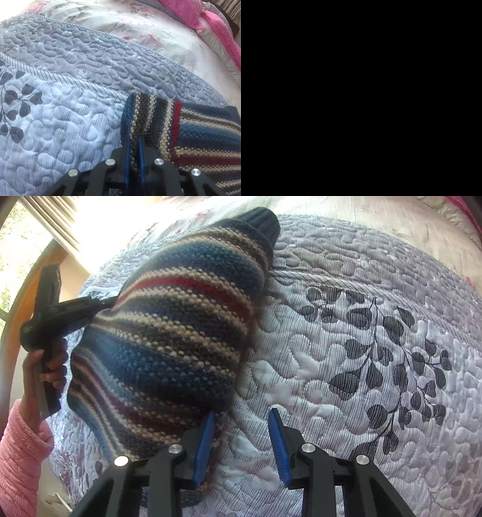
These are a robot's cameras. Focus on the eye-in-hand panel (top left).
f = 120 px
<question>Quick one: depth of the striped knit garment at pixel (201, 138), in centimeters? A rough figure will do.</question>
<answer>The camera sees the striped knit garment at pixel (201, 138) at a depth of 11 centimeters.</answer>
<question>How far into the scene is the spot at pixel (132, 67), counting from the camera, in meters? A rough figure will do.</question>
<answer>The distance between the lens and the spot at pixel (132, 67) is 0.23 meters.</answer>
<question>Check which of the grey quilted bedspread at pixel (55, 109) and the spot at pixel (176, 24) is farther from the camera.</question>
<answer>Looking at the grey quilted bedspread at pixel (55, 109) and the spot at pixel (176, 24), the one further back is the spot at pixel (176, 24).</answer>
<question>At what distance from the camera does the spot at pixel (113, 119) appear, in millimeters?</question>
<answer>The estimated depth of the spot at pixel (113, 119) from the camera is 160 millimeters.</answer>
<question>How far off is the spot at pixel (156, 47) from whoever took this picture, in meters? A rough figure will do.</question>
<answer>The camera sees the spot at pixel (156, 47) at a depth of 0.28 meters.</answer>
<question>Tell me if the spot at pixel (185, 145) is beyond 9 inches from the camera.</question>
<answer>no</answer>
